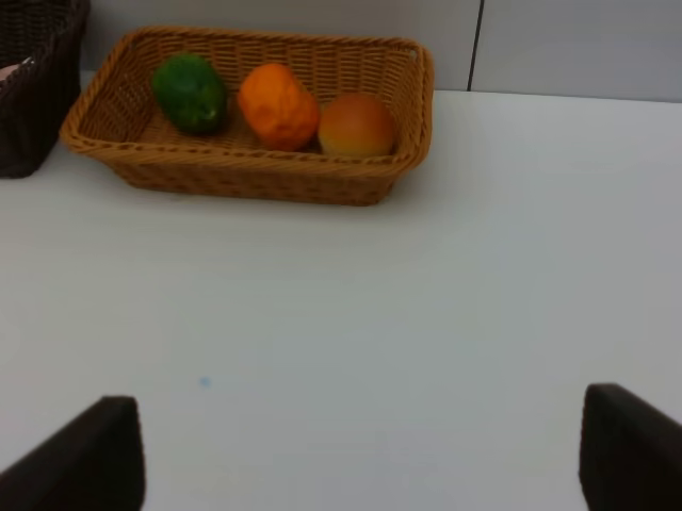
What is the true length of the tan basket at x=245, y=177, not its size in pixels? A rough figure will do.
275 mm
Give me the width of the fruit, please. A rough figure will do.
57 mm
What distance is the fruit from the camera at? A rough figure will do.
533 mm
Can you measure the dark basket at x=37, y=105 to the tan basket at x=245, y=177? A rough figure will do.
183 mm
